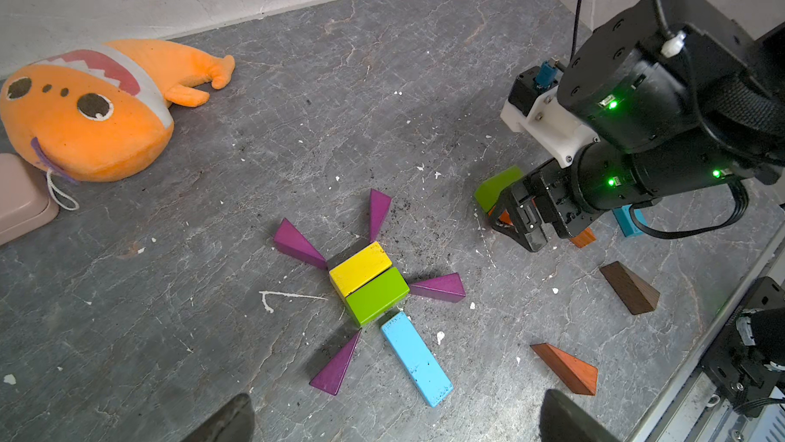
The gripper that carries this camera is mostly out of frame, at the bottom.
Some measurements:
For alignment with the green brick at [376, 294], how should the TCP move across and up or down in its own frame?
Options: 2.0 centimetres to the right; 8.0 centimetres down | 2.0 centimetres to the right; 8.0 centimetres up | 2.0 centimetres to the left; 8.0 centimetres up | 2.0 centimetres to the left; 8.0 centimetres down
2.0 centimetres to the left; 8.0 centimetres down
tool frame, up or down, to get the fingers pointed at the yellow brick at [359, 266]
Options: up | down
down
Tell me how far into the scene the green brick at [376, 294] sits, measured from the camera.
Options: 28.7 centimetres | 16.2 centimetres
28.7 centimetres
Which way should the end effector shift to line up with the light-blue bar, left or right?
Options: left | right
right
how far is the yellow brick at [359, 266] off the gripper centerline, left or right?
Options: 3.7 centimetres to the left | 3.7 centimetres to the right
3.7 centimetres to the left
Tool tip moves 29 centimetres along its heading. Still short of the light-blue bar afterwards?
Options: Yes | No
No
